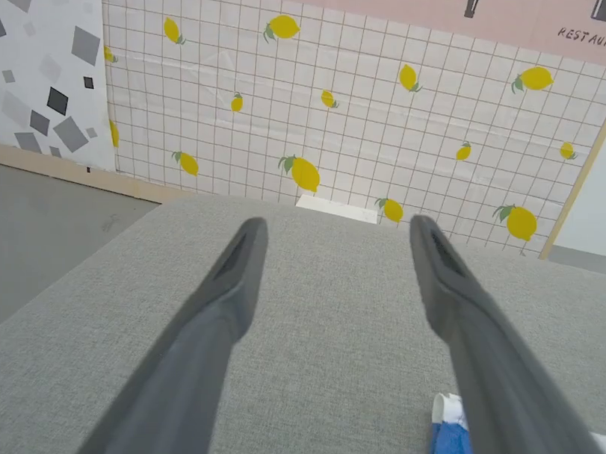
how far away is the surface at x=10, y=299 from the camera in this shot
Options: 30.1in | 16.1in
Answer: 30.1in
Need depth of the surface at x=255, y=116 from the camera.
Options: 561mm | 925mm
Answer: 925mm
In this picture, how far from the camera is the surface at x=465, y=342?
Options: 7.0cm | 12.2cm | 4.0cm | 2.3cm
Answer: 7.0cm
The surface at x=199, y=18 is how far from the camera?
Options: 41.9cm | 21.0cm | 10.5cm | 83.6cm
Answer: 83.6cm
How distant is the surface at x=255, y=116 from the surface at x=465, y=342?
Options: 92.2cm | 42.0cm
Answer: 92.2cm
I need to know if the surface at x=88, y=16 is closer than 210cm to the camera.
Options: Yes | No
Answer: Yes
